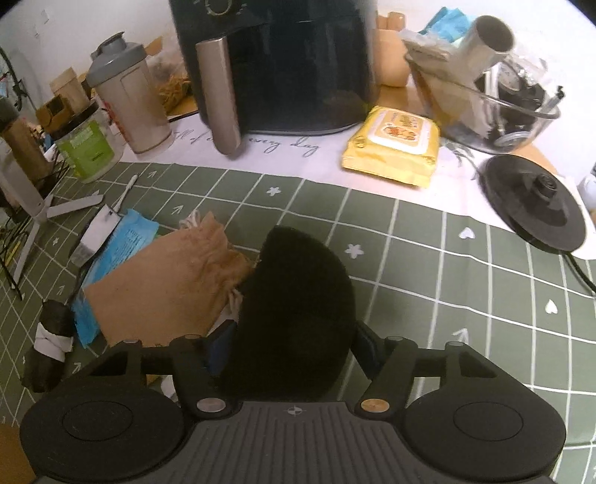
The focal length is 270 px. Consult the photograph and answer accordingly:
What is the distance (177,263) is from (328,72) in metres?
0.246

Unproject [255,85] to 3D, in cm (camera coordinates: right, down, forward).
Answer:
(-4.3, -19.6, 27.0)

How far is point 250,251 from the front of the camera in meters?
0.235

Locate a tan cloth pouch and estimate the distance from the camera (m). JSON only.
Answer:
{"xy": [168, 283], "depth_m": 0.193}

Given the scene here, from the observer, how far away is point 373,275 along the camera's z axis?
0.206m

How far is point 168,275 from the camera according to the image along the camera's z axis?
0.195 m

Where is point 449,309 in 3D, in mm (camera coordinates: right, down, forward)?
(114, 37, 181)

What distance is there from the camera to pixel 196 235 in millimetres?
202

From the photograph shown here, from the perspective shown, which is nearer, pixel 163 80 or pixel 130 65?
pixel 130 65

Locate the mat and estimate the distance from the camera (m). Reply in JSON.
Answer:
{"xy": [447, 298], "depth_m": 0.186}

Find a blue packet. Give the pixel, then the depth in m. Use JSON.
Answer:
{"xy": [123, 242], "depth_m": 0.216}

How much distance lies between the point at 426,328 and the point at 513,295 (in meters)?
0.088

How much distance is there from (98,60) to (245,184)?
278mm

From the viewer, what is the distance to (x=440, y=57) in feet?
0.596

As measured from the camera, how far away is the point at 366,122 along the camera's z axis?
27.5 centimetres

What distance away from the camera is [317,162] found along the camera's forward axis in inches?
11.60

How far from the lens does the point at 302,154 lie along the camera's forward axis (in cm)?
30.8

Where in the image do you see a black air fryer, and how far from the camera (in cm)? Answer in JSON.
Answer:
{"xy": [283, 63], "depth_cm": 24.4}

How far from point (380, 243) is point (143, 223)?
20.2 cm

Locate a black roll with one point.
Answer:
(48, 343)

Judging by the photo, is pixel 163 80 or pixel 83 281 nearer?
pixel 83 281

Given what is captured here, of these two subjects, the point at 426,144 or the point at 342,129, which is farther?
the point at 342,129
